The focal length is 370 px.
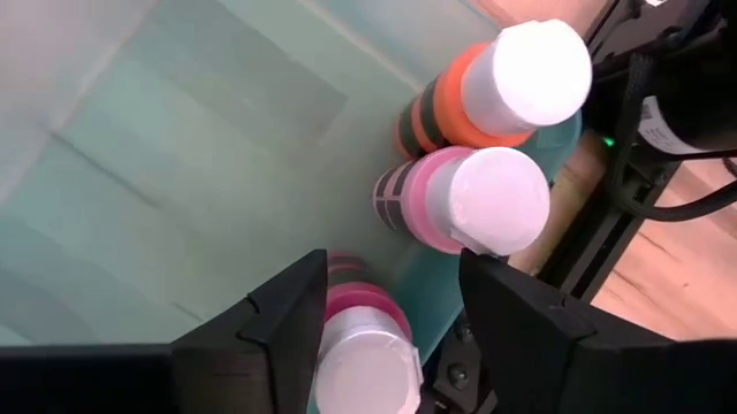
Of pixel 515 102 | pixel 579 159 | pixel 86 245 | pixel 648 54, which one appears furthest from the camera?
pixel 579 159

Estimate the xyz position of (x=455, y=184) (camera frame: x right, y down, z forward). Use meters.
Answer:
(0.022, -0.005, 0.093)

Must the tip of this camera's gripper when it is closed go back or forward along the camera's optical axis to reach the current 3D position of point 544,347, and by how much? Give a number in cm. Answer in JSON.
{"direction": "back", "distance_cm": 4.3}

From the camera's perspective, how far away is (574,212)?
20.3 centimetres

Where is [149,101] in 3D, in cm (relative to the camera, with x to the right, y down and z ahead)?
(-10.1, -4.8, 17.3)

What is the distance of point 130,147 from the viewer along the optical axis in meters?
0.173

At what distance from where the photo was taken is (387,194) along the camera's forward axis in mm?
152

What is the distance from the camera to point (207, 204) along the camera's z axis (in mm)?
179

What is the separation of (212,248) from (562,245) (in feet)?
0.592

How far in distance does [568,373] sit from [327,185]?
141 mm

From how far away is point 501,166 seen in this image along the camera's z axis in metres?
0.094

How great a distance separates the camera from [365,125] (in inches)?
7.39

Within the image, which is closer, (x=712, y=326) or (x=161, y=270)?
(x=161, y=270)

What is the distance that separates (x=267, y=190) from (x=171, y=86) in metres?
0.065

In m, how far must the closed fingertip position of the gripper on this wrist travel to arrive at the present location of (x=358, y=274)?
0.056

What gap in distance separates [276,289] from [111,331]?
14.6 cm

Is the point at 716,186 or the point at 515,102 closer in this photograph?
the point at 515,102

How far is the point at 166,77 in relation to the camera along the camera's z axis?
0.571ft

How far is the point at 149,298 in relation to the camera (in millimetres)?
176

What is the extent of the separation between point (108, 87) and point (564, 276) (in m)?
0.238

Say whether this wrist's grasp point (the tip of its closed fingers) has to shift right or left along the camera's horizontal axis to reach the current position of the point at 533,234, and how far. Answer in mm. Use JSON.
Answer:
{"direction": "right", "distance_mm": 32}

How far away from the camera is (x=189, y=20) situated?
0.174 meters

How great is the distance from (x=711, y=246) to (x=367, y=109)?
0.215 meters

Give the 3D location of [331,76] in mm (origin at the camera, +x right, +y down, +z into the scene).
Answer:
(-17, -63, 184)

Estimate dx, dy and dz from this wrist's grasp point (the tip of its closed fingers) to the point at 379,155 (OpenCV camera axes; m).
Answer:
(-0.004, -0.043, 0.080)

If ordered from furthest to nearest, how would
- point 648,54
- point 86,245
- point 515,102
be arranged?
point 86,245, point 648,54, point 515,102
